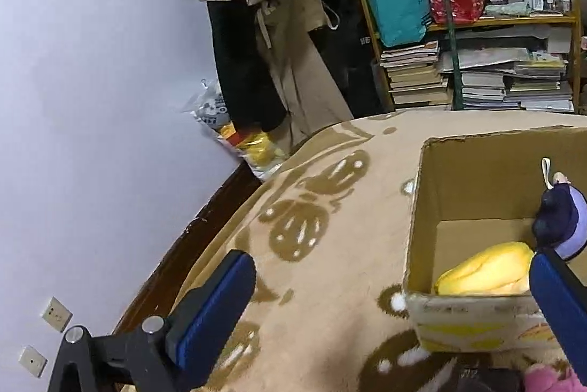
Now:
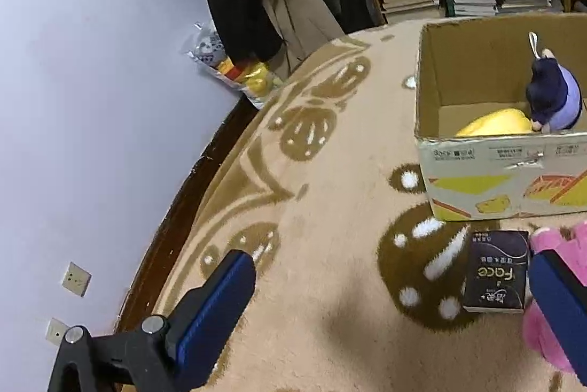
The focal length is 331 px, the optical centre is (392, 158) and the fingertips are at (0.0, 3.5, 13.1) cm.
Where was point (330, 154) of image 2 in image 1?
[319, 259]
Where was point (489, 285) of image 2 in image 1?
out of view
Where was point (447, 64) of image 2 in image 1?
[449, 178]
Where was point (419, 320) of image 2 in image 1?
out of view
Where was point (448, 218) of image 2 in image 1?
[437, 349]
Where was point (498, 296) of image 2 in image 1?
out of view
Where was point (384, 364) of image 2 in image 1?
out of view
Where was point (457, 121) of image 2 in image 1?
[454, 255]
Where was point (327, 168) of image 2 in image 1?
[315, 275]
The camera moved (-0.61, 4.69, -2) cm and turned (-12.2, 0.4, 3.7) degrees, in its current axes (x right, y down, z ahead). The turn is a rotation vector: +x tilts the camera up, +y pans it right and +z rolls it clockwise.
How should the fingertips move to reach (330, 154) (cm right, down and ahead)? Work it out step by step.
In image 1: (319, 259)
Lens distortion: too large to triangulate
Estimated depth ≈ 38.6 cm
Right of the camera = (x − centre x) × depth / focal length = (330 − 392) × 38.6 / 331 = -7.2 cm
Down from the camera = (y − centre y) × depth / focal length = (154 − 158) × 38.6 / 331 = -0.5 cm
Offset = (right, down, depth) − fingertips = (-7.2, -0.5, 38.6) − (0.0, 3.5, 13.1) = (-7.2, -4.0, 25.5) cm
Between the fingers? no
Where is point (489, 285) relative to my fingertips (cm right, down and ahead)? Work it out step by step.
In image 1: out of view, so can't triangulate
Estimated depth ≈ 22.8 cm
Right of the camera ≈ 7.3 cm
Down from the camera ≈ 9.5 cm
Offset = (right, down, depth) − fingertips = (7.3, 9.5, 22.8) − (0.0, 3.5, 13.1) = (7.3, 6.0, 9.7) cm
Between the fingers? no
